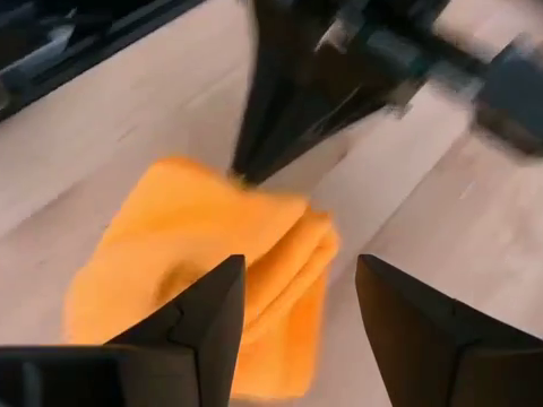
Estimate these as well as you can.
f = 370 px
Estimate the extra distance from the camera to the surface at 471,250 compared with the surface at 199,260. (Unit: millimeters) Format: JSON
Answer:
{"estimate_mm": 96}
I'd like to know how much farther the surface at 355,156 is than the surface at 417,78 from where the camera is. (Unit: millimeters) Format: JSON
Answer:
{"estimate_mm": 111}
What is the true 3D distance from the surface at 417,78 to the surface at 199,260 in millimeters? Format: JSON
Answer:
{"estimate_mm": 104}
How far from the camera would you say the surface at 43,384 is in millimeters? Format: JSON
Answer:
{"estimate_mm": 36}
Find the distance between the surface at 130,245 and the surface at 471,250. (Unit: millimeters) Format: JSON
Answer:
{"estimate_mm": 204}
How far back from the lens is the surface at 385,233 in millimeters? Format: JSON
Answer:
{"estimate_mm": 227}
